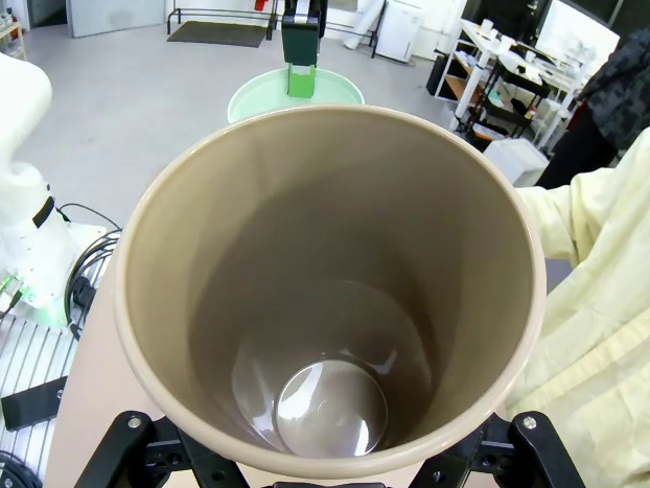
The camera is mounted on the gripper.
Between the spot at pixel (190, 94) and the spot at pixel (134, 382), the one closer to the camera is the spot at pixel (134, 382).
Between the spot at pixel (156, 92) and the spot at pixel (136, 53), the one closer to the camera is the spot at pixel (156, 92).
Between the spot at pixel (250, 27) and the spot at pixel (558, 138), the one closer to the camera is the spot at pixel (558, 138).
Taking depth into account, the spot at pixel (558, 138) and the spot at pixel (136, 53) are 3.61 m apart.
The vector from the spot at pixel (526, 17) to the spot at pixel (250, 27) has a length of 2.79 m.
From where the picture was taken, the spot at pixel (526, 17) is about 2.94 m away.
